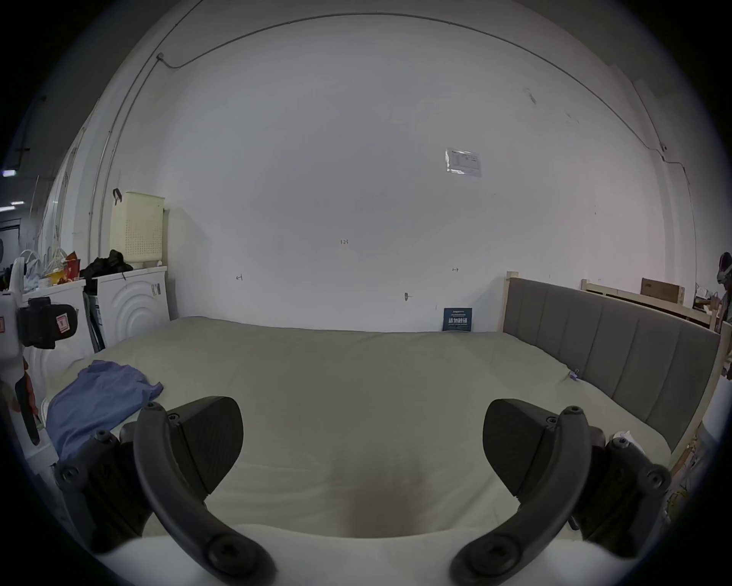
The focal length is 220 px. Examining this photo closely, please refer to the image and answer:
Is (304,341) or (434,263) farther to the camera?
(434,263)

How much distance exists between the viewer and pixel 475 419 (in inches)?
16.93

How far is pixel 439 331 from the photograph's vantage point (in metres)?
1.171

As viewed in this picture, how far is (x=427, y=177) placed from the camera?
104.5cm

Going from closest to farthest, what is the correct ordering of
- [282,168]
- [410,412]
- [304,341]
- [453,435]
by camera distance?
[453,435]
[410,412]
[304,341]
[282,168]

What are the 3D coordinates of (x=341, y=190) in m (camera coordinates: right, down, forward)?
(-0.132, -0.549, 1.064)

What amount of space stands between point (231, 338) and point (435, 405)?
36.33 inches

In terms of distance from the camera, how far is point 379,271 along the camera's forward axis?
1.128m

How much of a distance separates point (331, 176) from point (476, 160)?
85.3 cm

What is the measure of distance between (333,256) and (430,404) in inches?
33.45

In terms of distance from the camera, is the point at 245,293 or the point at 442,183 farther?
the point at 245,293

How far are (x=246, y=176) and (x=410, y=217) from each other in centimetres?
99.8

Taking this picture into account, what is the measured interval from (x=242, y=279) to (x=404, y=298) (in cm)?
94.3

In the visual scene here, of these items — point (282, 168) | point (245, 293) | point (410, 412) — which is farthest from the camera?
point (245, 293)

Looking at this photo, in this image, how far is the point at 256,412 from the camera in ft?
1.434

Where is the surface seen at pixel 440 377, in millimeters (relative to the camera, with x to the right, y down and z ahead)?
(240, 271, 646)

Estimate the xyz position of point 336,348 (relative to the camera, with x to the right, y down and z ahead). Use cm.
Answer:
(-12.6, 22.8, 88.6)

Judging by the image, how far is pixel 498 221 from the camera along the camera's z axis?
106.9 centimetres

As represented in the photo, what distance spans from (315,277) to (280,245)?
26.8 cm

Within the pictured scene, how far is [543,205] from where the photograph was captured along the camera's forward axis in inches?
40.79

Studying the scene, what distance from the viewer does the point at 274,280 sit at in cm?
114.3

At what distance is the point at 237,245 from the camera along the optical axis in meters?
1.117

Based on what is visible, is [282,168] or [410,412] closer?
[410,412]
